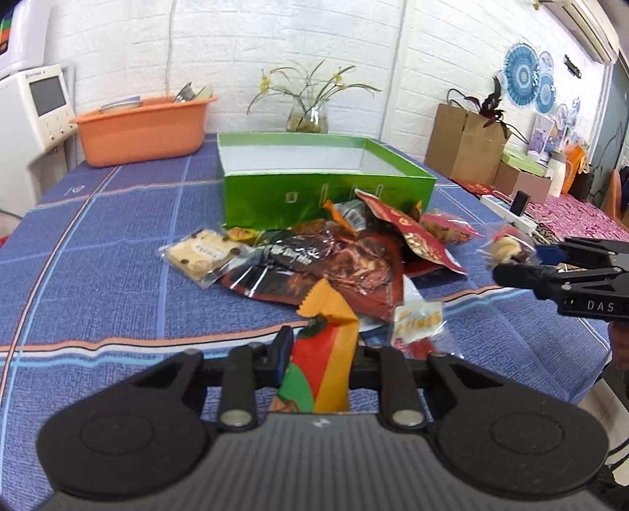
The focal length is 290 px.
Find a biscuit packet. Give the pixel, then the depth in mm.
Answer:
[201,254], 264 mm

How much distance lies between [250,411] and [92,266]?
0.292m

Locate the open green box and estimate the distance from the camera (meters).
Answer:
(326,197), 0.335 meters

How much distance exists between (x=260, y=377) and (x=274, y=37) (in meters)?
0.847

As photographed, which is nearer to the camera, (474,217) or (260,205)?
(260,205)

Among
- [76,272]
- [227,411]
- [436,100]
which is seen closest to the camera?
[227,411]

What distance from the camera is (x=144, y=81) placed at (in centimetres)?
57.0

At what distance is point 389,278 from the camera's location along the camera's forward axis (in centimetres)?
25.0

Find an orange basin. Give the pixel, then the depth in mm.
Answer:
(142,130), 446 mm

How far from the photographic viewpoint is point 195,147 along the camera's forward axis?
1.786 feet

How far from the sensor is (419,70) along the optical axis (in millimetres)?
797

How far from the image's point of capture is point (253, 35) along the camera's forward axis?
60.0 centimetres

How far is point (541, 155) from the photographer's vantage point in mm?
1208

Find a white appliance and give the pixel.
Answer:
(35,106)

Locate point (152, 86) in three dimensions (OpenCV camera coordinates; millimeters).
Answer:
(-467, -474, 586)

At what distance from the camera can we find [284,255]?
256 mm

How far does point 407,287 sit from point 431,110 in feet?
3.007

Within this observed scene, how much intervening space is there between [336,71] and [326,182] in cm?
62.9

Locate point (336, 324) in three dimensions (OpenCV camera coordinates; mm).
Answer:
(5, 25, 117)

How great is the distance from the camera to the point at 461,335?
245 mm

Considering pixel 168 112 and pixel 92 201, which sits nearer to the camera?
pixel 92 201
